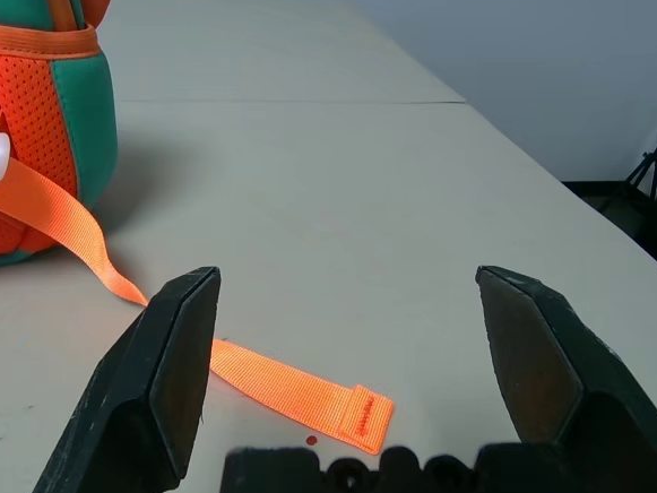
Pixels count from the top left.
| which nearer the orange strap located at [287, 381] vs the spot at [24, 239] | the orange strap located at [287, 381] |
| the orange strap located at [287, 381] to the spot at [33, 59] dist | 19.2 centimetres |
| the spot at [22, 74] distance from lens | 20.3 centimetres |
| measured depth of the spot at [562, 404] | 8.2 centimetres |
